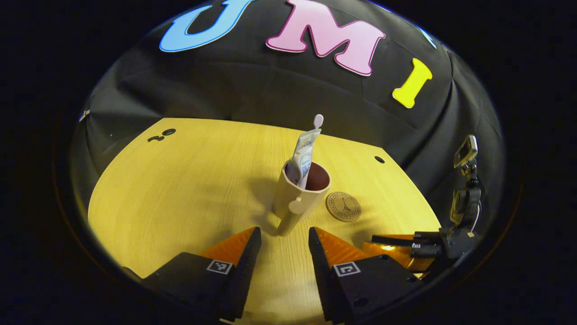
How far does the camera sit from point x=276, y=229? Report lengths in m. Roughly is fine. 0.22 meters
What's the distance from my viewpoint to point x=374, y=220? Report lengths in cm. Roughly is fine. 28 centimeters
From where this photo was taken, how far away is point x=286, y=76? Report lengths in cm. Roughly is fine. 36 centimeters
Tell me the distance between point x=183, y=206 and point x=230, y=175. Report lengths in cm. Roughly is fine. 13 centimeters
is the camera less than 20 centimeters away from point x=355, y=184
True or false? false
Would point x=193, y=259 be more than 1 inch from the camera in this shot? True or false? true
